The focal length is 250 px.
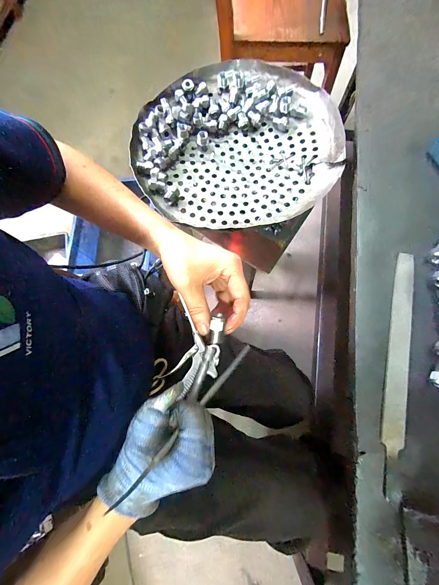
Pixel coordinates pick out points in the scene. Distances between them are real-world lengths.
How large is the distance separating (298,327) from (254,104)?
672 mm

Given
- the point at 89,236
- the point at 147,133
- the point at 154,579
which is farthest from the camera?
the point at 89,236

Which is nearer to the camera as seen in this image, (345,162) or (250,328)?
(345,162)

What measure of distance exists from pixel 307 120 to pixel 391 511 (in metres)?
0.61

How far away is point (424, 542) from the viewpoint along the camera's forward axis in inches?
10.03

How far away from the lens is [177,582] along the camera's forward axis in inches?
28.38

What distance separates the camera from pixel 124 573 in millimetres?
723

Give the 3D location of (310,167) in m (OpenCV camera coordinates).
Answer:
(0.168, -0.231, 0.456)

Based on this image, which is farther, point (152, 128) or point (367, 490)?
point (152, 128)

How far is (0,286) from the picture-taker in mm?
213

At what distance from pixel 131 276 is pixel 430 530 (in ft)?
1.70

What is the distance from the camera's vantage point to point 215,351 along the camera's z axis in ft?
1.45

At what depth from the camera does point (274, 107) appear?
1.619 ft

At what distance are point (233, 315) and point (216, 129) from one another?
1.448 feet

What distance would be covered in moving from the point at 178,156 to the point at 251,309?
599 mm

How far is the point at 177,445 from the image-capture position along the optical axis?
203 mm

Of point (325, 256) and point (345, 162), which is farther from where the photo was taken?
point (325, 256)

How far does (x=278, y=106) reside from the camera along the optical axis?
488 millimetres

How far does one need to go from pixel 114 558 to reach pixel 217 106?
4.088ft

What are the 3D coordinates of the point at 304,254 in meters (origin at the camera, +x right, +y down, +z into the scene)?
(0.343, -0.154, 1.000)

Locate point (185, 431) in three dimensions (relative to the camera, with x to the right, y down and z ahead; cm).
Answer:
(-2.8, 11.7, 20.7)

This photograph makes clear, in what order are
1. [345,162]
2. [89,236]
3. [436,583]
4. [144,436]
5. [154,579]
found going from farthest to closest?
[89,236] > [154,579] > [345,162] > [436,583] > [144,436]

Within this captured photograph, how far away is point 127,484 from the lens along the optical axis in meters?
0.21
